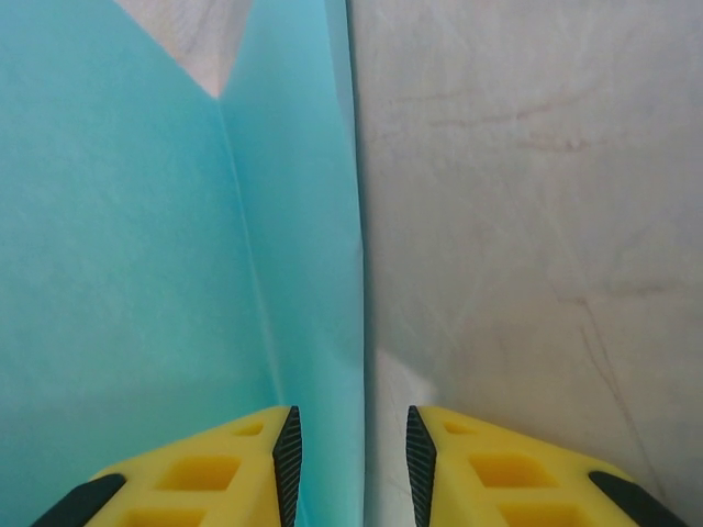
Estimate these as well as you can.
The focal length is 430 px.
Compute the depth of the surface at (277,245) in camera coordinates. (Unit: meters)
Answer: around 0.136 m
How far away does the surface at (539,175) sit from the point where this was shot, in meters?
Answer: around 0.069 m
Report the depth value at the surface at (377,159). (Unit: meters)
Answer: around 0.097 m
